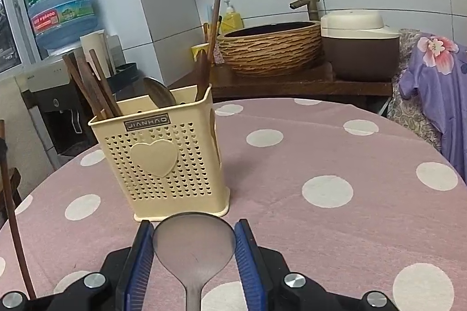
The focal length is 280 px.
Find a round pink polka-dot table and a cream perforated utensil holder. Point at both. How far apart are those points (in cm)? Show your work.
Round pink polka-dot table: pixel (355, 249), depth ≈ 24.8 cm
Cream perforated utensil holder: pixel (165, 164), depth ≈ 32.3 cm
Offset in the image plane ≈ 22.0 cm
Depth offset = 32.3 - 24.8 = 7.5 cm
Straight-line distance = sqrt(offset in the image plane^2 + depth offset^2) = sqrt(22.0^2 + 7.5^2) = 23.2 cm
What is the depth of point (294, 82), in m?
0.75
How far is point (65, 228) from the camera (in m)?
0.40
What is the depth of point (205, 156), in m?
0.31
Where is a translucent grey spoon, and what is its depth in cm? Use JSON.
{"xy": [193, 253], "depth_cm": 12.1}
